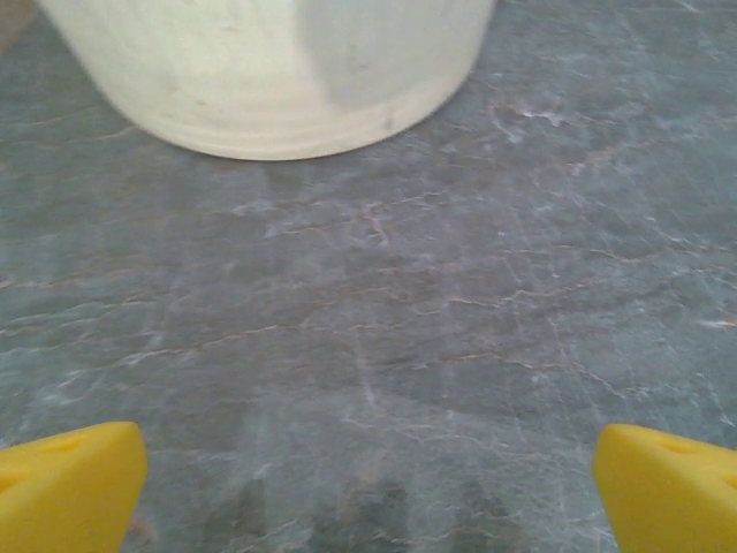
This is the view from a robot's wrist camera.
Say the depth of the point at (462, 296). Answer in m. The camera is 0.177 m from the point at (462, 296).
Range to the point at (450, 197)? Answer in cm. 20.0 cm from the camera.
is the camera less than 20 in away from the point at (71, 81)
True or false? true
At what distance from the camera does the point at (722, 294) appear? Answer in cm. It's 17.8 cm away.
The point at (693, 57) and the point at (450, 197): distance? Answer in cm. I get 17.3 cm.
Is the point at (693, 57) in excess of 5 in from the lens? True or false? true
